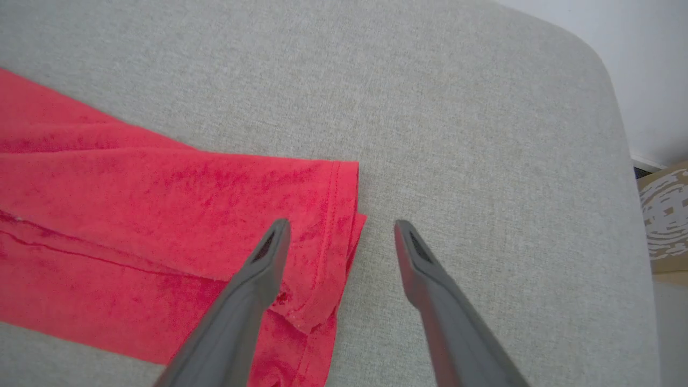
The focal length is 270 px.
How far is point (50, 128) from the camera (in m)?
0.162
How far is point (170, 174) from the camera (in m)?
0.162
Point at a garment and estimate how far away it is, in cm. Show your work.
Position in the image: (140, 214)
Opposite edges: (129, 354), (184, 144)
Size in pixels = sqrt((184 - 129)**2 + (354 - 144)**2) = 217 px
Real size ~ 12.7 cm
Depth = focal length * real size / size in pixels = 270 * 12.7 / 217 = 15.8 cm
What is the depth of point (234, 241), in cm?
16.0
